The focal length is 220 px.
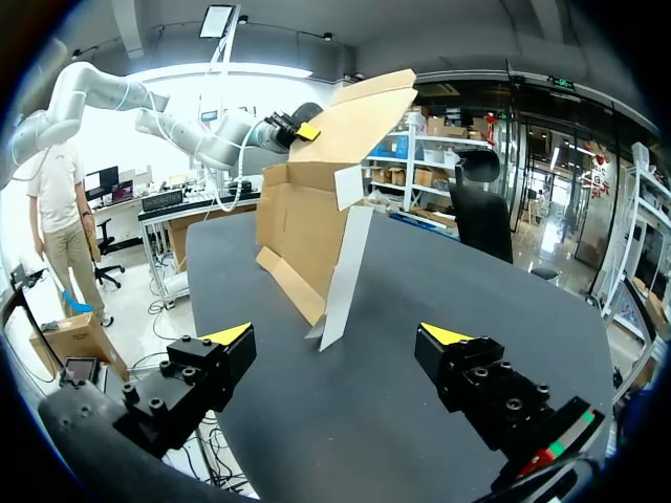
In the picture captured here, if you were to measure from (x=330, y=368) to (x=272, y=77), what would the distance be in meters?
3.85

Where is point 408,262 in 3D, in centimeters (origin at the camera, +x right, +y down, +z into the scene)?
(15.6, 2.3, 47.3)

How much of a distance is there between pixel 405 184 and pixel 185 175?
10.411ft

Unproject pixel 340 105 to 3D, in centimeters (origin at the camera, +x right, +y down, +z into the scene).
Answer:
(0.4, -24.9, 31.5)

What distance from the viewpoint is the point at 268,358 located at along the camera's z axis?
0.725ft

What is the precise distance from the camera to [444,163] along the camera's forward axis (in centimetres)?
241.6

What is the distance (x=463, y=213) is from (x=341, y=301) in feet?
3.13

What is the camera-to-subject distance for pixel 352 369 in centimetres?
21.6

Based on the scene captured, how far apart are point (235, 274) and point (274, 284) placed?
90 millimetres

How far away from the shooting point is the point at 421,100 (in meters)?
3.46

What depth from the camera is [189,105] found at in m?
2.04

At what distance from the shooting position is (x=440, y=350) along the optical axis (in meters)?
0.08

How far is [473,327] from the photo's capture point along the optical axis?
271 millimetres

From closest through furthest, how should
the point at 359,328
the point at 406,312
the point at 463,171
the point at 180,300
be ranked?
the point at 359,328
the point at 406,312
the point at 463,171
the point at 180,300

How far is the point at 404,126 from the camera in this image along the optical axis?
9.304 feet

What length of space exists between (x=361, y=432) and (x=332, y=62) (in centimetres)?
442.2

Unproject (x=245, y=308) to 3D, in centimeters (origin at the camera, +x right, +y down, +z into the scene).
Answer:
(-13.7, 8.4, 30.2)

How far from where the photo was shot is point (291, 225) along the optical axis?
1.186ft

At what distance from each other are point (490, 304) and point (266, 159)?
3.27 meters

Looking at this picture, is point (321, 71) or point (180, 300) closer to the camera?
point (180, 300)

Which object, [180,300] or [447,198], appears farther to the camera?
[447,198]

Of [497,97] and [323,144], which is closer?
[323,144]

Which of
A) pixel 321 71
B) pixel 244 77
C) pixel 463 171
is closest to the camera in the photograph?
pixel 463 171
